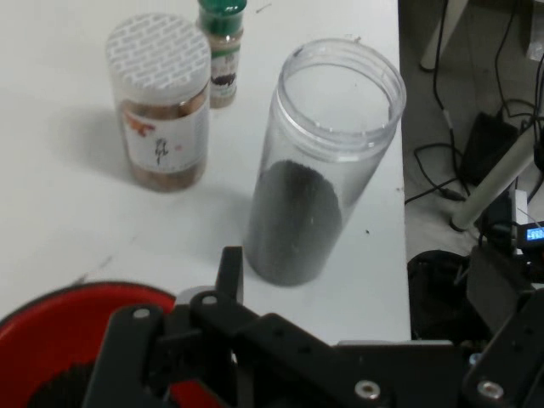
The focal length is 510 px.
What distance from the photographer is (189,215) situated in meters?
0.396

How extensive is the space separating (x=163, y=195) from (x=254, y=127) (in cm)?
10.4

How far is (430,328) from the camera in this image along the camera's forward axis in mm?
805

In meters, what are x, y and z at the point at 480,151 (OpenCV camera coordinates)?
(0.457, -0.114, 1.140)

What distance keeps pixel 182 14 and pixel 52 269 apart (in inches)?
11.08

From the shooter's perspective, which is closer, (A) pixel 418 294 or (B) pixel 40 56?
(B) pixel 40 56

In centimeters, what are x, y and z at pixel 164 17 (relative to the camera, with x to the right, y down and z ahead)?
(-7.0, -12.0, 33.3)

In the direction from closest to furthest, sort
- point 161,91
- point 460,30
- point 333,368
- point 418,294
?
point 333,368, point 161,91, point 418,294, point 460,30

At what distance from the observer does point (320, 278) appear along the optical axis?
1.258 ft

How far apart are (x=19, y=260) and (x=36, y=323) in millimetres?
87

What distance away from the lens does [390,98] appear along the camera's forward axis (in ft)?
0.811

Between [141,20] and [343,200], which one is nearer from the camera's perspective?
[343,200]

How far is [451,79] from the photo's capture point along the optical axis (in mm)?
1260

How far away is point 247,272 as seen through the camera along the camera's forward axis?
0.377 meters

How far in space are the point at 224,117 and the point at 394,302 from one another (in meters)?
0.210

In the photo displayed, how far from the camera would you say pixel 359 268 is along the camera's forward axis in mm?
391

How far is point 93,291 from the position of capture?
29.6 cm

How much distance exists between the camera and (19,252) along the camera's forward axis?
36.3cm

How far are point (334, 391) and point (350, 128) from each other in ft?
0.530

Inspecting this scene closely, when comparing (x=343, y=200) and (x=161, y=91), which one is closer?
(x=343, y=200)

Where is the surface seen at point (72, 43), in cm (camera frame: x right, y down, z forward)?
(-18.1, -14.4, 46.9)

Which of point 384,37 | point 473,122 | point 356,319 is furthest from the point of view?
point 473,122

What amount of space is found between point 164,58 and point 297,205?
0.408 feet
